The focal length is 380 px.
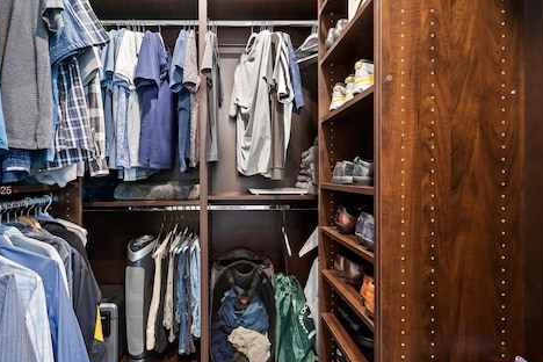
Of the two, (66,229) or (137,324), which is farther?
(137,324)

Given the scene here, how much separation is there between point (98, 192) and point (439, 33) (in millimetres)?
1813

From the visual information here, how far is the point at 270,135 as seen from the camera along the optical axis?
202 centimetres

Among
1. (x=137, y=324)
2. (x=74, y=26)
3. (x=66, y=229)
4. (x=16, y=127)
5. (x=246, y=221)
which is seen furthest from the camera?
(x=246, y=221)

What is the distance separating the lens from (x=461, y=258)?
109 centimetres

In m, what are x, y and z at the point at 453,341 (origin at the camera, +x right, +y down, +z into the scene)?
(0.50, 0.45, 1.08)

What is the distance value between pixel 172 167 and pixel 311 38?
104cm

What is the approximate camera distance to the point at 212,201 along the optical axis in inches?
89.1

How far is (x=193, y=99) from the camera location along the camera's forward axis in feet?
6.35

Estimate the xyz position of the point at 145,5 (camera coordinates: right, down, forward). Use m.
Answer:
(-0.70, -0.97, 2.04)

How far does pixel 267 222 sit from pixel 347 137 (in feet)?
2.63

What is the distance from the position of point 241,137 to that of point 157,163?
1.60 ft

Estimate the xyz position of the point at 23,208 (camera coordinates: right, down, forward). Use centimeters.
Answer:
(-102, 11, 145)

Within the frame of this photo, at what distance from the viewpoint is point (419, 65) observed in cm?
109

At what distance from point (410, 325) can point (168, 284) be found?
1209 mm

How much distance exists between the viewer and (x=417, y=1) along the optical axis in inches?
42.7

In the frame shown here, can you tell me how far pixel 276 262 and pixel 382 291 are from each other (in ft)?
4.46

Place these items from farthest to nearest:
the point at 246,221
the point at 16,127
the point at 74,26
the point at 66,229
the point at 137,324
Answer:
the point at 246,221
the point at 137,324
the point at 66,229
the point at 74,26
the point at 16,127

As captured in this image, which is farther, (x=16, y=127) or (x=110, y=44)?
(x=110, y=44)

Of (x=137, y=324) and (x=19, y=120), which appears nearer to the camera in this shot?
(x=19, y=120)

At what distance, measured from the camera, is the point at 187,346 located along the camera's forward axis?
1.91 meters

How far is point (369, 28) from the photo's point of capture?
143 centimetres

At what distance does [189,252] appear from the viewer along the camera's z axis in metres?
1.91
